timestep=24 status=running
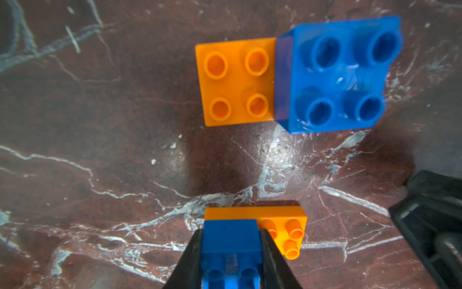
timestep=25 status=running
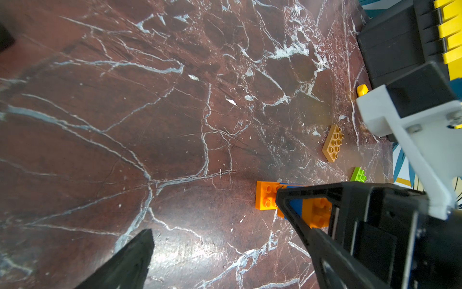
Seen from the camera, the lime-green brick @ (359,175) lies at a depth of 35.3 cm.
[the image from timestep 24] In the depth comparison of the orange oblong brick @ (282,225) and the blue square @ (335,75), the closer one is the blue square.
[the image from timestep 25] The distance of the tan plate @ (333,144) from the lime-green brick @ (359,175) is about 12.7 cm.
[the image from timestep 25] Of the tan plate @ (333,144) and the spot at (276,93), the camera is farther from the tan plate @ (333,144).
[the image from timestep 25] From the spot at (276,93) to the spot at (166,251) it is 22.3 cm.
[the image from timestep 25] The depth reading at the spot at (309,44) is 29.4 cm.
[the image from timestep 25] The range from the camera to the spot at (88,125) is 11.9 cm.
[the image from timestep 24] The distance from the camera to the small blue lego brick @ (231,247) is 8.0 cm.
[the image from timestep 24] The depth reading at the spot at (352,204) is 10.8 cm.
